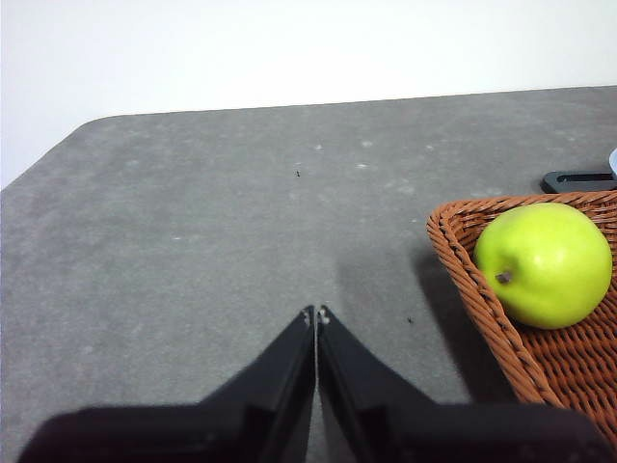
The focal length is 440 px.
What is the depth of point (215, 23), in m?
0.662
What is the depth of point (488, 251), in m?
0.254
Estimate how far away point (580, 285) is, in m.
0.233
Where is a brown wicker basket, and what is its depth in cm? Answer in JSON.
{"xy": [463, 261], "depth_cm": 24.7}
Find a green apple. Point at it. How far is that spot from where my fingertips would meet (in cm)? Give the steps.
Where the fingertips would meet: pixel (315, 320), depth ≈ 13.3 cm
Green apple: pixel (547, 263), depth ≈ 23.2 cm
Forward = object depth − fingertip depth = 23.2 − 13.3 = 9.9 cm
Right of the fingertips ≈ 12.2 cm
Down from the fingertips ≈ -1.0 cm
Distance = √(forward² + right² + down²) = √(9.9² + 12.2² + (-1.0)²) = 15.7 cm
